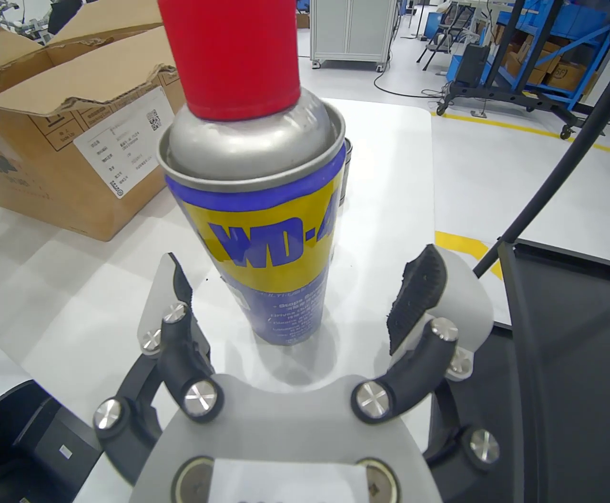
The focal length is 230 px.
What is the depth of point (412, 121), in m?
0.40
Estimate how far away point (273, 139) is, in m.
0.06
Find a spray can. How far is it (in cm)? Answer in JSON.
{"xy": [253, 152], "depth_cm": 5.9}
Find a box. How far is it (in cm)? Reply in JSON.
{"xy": [81, 128], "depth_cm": 20.2}
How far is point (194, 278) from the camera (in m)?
0.22
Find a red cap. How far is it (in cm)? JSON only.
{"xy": [234, 51], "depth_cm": 4.9}
